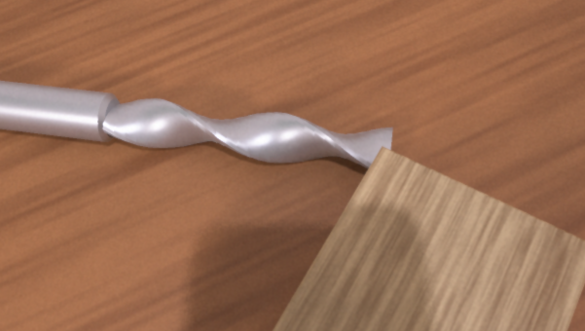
The distance between the lens and the spot at pixel column 218, row 202 is 14.5 cm.
The depth of the spot at pixel column 100, row 263 is 13.8 cm.
Between the spot at pixel column 391, row 175 and the spot at pixel column 75, row 296, the lens is nearest to the spot at pixel column 391, row 175.
Along the camera's viewing axis, the spot at pixel column 5, row 161 is 15.3 cm out.
The spot at pixel column 578, row 1 has a depth from the camera of 17.1 cm.
The estimated depth of the spot at pixel column 155, row 172 from the camera is 14.9 cm.
